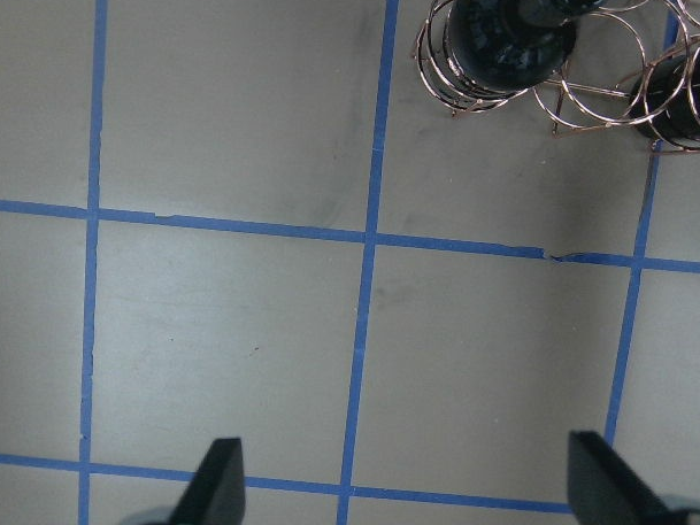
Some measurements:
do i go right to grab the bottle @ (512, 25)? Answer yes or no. yes
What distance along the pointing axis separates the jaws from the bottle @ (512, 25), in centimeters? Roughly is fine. 12
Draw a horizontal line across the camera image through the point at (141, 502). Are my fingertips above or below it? above
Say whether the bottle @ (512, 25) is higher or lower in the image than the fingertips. higher
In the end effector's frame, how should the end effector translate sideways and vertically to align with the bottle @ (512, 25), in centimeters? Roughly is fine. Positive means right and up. [6, 16]
